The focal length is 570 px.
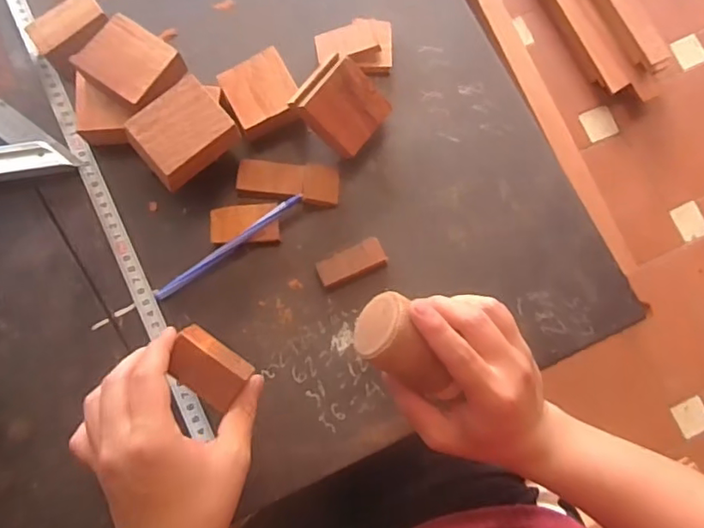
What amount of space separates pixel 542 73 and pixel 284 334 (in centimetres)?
118.8

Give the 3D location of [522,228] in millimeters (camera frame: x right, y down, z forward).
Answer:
(140, -29, 469)

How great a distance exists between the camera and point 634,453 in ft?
1.353

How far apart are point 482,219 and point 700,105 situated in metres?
1.272

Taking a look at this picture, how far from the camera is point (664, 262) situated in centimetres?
131.9

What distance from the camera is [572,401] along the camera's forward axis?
1369 millimetres

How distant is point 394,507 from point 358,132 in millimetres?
338

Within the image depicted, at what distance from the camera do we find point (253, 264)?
18.28 inches

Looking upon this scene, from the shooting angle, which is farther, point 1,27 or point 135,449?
point 1,27

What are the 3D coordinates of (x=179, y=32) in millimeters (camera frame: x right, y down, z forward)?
(-153, -206, 506)

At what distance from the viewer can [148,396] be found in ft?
1.121

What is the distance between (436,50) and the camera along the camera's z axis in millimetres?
501

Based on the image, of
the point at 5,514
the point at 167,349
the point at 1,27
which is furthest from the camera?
the point at 1,27

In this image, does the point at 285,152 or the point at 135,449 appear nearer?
the point at 135,449

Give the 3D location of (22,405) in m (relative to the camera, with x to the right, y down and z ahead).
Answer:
(-0.252, 0.109, 0.438)

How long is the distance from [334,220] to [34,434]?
11.20 inches

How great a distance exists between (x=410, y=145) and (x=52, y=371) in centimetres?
33.8

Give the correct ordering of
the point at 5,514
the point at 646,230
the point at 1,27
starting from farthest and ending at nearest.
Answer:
the point at 646,230, the point at 1,27, the point at 5,514

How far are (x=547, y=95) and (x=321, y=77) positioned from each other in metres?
1.069

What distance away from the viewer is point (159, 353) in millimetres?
363

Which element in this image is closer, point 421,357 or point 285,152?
point 421,357

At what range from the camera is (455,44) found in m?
0.505

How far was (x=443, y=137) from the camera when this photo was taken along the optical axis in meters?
0.483
